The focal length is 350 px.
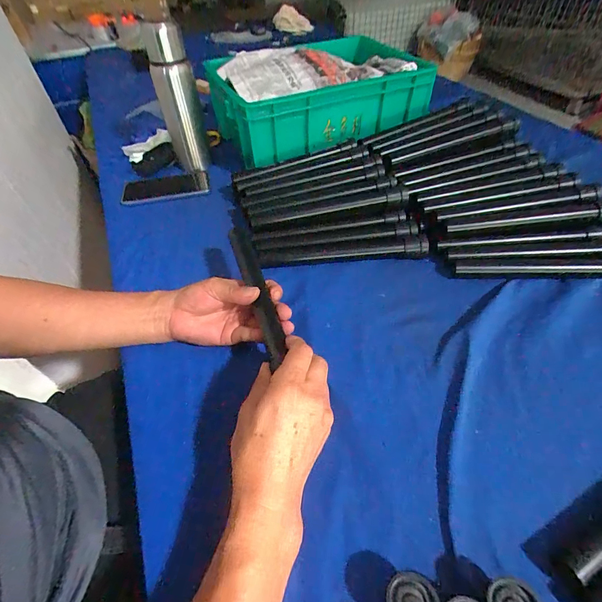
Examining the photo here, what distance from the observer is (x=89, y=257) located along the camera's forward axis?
132.7cm

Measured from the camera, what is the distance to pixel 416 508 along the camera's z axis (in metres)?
0.30

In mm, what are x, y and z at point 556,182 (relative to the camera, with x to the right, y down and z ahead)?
(401, -186, 544)

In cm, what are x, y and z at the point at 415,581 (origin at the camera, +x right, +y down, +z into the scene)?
(8.1, 19.9, 24.6)

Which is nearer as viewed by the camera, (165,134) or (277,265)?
(277,265)

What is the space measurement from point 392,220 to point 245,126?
0.959 ft

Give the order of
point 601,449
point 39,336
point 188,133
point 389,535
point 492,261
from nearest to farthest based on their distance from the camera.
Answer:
1. point 389,535
2. point 601,449
3. point 39,336
4. point 492,261
5. point 188,133

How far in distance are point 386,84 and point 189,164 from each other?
0.40 metres

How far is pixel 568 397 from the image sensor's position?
0.37 meters

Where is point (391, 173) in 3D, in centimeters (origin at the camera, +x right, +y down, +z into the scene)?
(15.1, -21.3, 57.8)

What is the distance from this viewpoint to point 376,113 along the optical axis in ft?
2.29

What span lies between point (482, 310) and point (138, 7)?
2719mm

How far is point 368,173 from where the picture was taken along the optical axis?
0.58 m

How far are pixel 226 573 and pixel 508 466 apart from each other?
0.26 meters

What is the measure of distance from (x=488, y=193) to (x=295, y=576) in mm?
560

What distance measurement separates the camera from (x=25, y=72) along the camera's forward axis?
1057 mm

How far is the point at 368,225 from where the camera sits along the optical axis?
531 millimetres

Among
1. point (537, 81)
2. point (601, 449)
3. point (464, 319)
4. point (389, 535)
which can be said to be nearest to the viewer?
point (389, 535)

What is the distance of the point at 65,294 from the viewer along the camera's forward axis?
0.38 meters

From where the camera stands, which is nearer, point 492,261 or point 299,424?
point 299,424

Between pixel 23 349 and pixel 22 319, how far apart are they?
0.04 meters

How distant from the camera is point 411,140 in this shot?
628 millimetres

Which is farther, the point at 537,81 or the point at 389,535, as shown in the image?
the point at 537,81
